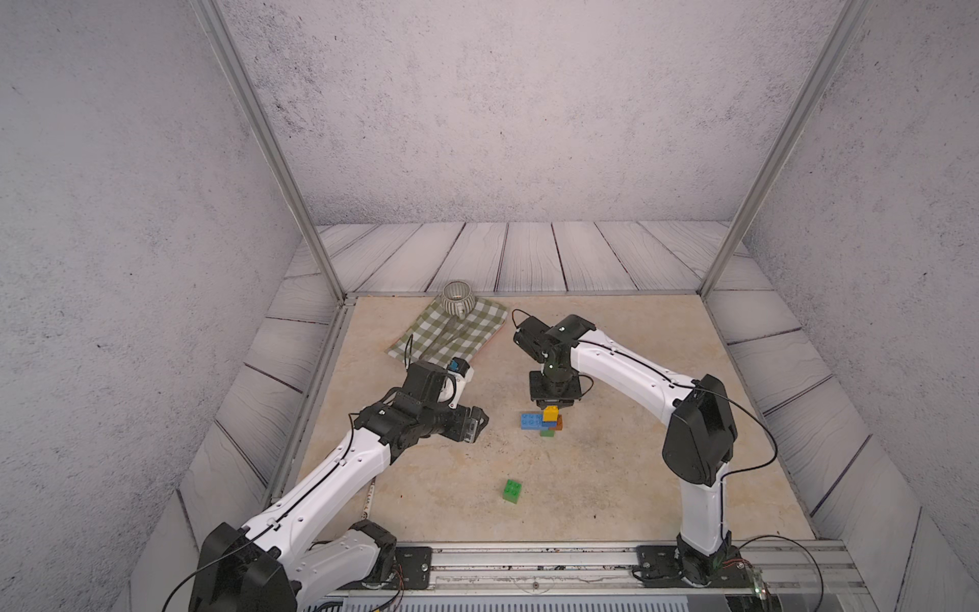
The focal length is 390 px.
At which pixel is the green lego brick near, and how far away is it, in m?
(512, 490), 0.812 m
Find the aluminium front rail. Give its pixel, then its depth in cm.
(481, 572), 75.1 cm
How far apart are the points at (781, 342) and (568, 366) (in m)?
0.64
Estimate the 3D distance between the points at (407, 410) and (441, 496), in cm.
32.6
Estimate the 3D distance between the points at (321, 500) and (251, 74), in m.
0.86
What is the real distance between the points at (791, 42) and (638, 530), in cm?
102.9
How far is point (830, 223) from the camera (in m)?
0.79
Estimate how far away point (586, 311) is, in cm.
119.6
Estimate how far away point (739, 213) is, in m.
1.04
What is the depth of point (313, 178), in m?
0.97
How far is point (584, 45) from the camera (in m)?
0.77
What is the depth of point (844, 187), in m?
0.76
